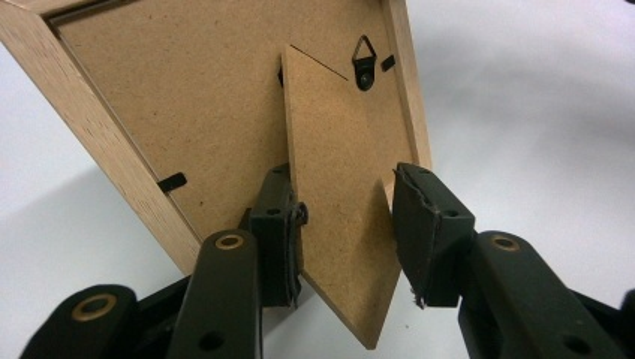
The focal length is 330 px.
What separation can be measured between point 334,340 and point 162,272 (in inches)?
3.23

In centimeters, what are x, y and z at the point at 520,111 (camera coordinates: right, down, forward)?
(13.4, -4.5, 21.3)

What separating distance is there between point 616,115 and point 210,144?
0.258 m

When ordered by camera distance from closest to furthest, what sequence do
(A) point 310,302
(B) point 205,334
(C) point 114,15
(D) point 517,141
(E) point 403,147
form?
(B) point 205,334
(C) point 114,15
(A) point 310,302
(E) point 403,147
(D) point 517,141

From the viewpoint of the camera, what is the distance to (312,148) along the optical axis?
0.088 metres

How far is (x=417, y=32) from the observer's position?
0.836ft

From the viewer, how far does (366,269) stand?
80mm

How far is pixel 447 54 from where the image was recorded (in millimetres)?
241

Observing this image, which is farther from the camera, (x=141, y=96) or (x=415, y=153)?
(x=415, y=153)

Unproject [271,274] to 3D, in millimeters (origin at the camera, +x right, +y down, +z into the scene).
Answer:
(-10, 20, 69)

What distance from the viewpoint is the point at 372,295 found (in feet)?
0.256

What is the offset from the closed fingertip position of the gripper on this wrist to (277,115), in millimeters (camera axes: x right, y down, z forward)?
(-25, -32, 13)

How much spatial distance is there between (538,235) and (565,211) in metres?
0.025

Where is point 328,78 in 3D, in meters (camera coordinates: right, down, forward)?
(0.004, -0.036, 0.117)

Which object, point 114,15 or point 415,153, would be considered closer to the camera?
point 114,15

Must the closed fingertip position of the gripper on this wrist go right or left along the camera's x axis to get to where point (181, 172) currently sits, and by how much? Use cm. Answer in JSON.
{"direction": "left", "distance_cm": 5.5}

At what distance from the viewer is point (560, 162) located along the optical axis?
192 millimetres

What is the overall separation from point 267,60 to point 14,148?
16.4cm

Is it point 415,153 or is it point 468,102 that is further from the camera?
point 468,102

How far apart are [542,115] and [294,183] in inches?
8.14

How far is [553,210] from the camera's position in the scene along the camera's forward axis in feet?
0.571

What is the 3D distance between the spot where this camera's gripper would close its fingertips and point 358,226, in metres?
0.030

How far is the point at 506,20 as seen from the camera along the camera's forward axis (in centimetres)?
27.0

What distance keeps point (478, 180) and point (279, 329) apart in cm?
13.2

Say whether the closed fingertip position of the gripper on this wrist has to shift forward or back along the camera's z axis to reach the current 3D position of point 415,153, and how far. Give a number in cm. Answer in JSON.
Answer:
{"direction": "forward", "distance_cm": 5.6}

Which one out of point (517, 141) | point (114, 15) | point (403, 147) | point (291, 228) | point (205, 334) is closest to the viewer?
point (205, 334)

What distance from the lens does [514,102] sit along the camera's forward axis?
21.7 centimetres
